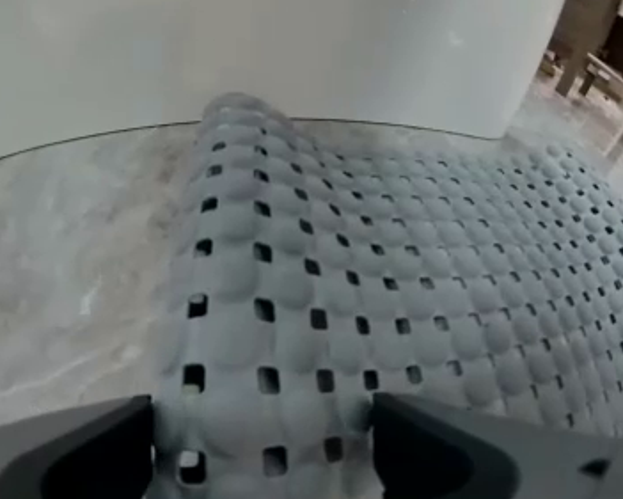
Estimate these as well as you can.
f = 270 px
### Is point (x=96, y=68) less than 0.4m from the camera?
Yes

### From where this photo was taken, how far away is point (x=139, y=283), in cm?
About 14.6cm.

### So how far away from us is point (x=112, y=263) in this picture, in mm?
Somewhere near 152mm.

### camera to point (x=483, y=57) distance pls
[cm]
It's about 25.6cm away.

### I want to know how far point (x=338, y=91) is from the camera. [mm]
I'd estimate 277mm.

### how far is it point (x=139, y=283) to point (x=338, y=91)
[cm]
roughly 27.4cm

